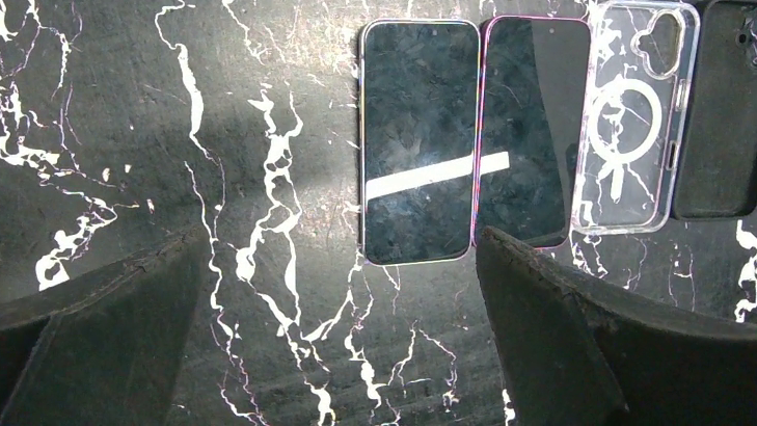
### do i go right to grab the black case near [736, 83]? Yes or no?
yes

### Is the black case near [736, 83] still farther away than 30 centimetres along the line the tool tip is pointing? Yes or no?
no

